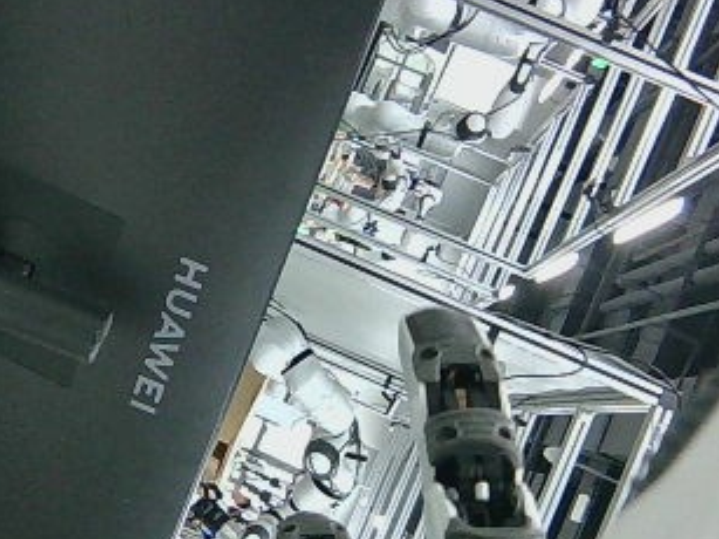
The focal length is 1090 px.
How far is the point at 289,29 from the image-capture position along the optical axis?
62.9cm

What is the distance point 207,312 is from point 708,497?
1.970ft

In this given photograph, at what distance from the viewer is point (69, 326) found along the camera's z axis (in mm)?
612

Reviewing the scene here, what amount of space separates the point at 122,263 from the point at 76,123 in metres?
0.091

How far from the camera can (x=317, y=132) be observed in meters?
0.637

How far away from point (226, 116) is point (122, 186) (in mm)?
79

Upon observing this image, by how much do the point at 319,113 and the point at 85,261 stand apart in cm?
17.6

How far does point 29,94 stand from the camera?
66.5 centimetres

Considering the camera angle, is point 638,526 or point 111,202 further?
point 111,202

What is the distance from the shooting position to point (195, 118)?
25.50 inches

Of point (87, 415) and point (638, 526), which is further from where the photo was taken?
point (87, 415)

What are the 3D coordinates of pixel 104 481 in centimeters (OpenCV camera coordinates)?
(-16.8, 14.0, 69.8)

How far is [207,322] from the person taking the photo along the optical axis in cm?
66.6

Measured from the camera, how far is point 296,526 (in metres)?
0.219

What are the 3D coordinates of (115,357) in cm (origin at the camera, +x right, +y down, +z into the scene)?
(-15.5, 5.6, 67.9)

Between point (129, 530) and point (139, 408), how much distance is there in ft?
0.285

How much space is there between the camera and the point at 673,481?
0.263ft

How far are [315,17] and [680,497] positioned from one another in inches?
22.51

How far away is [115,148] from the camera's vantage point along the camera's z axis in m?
0.660

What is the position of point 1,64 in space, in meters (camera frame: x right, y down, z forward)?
(-0.222, -0.128, 0.665)
